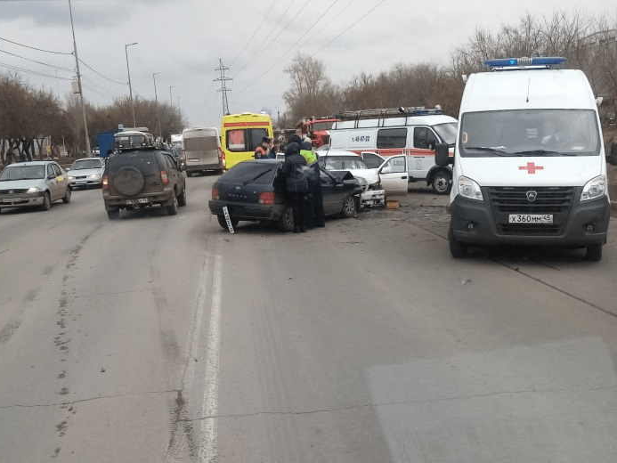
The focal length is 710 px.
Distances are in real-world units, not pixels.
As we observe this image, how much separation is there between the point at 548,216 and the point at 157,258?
6127mm

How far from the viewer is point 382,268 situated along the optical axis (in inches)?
400

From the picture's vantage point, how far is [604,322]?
689 cm

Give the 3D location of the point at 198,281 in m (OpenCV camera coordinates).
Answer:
(-1.47, 0.68, 9.48)

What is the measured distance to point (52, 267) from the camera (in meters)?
11.2

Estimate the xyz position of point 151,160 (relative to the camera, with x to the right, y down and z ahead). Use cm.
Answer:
(-407, -184, 1827)

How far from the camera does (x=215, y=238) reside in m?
14.0

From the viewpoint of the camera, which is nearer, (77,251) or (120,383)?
(120,383)

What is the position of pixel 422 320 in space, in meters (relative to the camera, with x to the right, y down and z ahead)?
(1.15, 0.90, 7.15)

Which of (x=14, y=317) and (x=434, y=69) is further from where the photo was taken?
(x=434, y=69)

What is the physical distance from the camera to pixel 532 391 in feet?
16.7

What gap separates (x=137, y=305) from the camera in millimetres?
8166

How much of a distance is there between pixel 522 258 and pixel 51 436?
774 cm

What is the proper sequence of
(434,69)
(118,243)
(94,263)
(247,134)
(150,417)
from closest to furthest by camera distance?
(150,417) → (94,263) → (118,243) → (247,134) → (434,69)

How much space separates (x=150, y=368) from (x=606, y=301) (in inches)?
195

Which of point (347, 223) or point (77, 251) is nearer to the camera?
point (77, 251)

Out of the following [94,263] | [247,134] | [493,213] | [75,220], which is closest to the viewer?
[493,213]

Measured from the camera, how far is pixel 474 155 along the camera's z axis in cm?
1028

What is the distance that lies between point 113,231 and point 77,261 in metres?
4.13

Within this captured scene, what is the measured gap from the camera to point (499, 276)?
9.27 meters

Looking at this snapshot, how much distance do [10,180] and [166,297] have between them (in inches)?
656

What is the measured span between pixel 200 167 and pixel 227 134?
688 centimetres

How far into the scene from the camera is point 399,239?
1314cm
